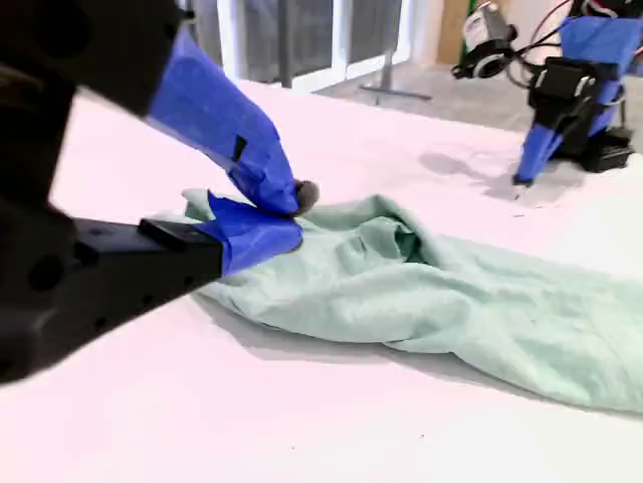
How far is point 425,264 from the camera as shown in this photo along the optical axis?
92 millimetres

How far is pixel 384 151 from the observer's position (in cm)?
13.1

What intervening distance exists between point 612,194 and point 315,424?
0.095 meters

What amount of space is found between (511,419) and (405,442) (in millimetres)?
18

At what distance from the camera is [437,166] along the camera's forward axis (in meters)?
0.121

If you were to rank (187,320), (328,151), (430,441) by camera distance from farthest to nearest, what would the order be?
(328,151) → (187,320) → (430,441)

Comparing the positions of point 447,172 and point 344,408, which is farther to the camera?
point 447,172

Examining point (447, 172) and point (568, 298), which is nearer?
point (568, 298)

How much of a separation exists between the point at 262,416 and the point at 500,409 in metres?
0.041

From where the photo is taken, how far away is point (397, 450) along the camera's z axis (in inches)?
2.49

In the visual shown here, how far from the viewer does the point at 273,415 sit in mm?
70

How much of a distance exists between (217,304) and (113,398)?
0.028 metres

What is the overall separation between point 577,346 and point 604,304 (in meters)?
0.013

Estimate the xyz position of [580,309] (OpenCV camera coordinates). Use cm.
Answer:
(4.9, 1.2, 7.6)

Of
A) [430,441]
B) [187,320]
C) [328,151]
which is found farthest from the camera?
[328,151]

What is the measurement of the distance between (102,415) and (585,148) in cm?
13.5

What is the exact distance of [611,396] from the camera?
0.064m

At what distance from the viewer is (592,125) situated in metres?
0.110

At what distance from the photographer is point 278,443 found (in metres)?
0.066

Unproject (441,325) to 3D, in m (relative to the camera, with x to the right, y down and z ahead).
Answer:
(0.023, 0.015, 0.077)

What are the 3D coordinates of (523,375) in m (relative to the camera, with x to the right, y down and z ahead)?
(0.035, 0.022, 0.068)

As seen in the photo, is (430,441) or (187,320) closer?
(430,441)

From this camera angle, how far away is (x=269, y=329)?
8.6 cm
